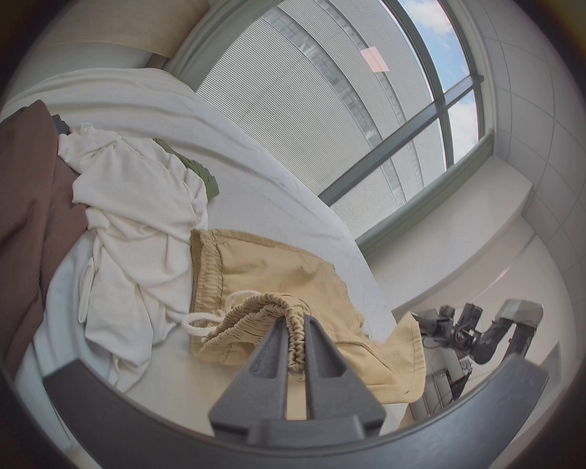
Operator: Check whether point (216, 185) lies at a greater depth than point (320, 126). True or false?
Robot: False
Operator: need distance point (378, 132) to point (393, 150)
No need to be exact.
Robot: Approximately 8 inches
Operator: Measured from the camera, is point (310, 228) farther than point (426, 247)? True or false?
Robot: False
